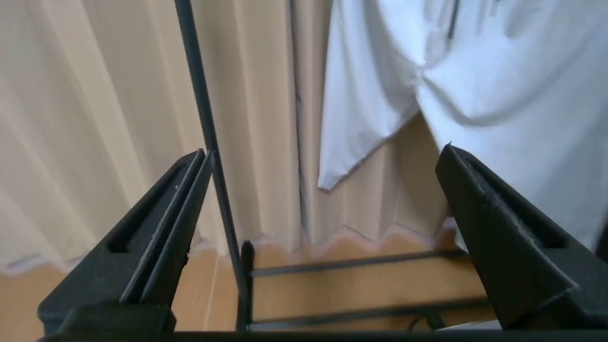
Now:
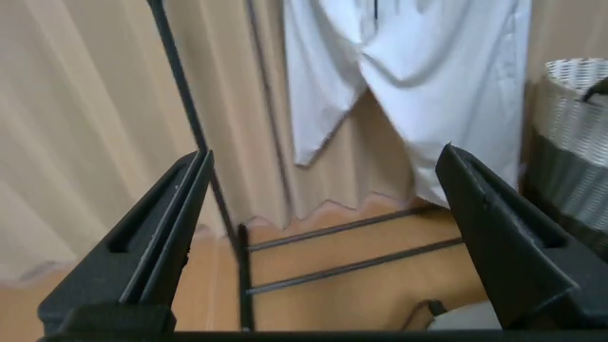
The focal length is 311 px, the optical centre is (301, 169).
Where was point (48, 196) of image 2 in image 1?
[38, 190]
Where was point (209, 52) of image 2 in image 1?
[236, 51]
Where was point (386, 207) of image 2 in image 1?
[411, 243]
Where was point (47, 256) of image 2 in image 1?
[31, 252]
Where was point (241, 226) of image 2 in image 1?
[247, 244]
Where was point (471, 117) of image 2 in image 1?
[553, 174]
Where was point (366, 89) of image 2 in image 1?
[415, 117]
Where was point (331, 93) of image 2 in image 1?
[372, 115]
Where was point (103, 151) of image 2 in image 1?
[103, 148]
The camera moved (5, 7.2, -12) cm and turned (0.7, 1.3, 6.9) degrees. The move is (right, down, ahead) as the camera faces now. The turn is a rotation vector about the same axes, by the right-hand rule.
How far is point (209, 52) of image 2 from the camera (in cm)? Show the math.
Match in image 1: (236, 51)
Lens distortion: small
Corrected for the turn = (236, 51) rotated by (-0.7, -1.3, -6.9) degrees = (215, 64)
Parallax in y = 64 - 52 = 12 px
Pixels from centre = 64 - 169 = -105 px
Depth = (focal length * move down - pixels from centre * move ahead) / parallax = (311 * 7.2 - (-105) * (-12)) / 12 = (2239.2 - 1260) / 12 = 979.2 / 12 = 81.6 cm
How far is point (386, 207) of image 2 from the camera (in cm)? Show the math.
Match in image 1: (411, 243)
Lens distortion: small
Corrected for the turn = (411, 243) rotated by (-0.7, -1.3, -6.9) degrees = (412, 233)
Parallax in x = 412 - 386 = 26 px
Pixels from centre = 412 - 301 = 111 px
Depth = (focal length * move right - pixels from centre * move ahead) / parallax = (311 * 5 - 111 * (-12)) / 26 = (1555 - (-1332)) / 26 = 2887 / 26 = 111.0 cm
